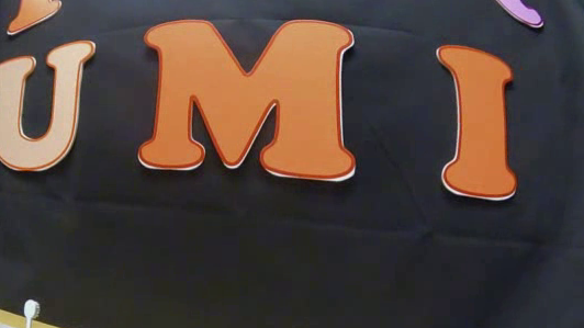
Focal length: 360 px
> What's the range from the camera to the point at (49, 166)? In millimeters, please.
~620 millimeters
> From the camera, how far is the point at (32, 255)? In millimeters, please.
~592 millimeters
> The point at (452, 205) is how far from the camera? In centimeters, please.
~57.6 centimeters
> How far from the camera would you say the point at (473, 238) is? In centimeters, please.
~56.5 centimeters
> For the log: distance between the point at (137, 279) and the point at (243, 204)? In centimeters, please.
~24.9 centimeters
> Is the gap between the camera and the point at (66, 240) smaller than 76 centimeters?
yes
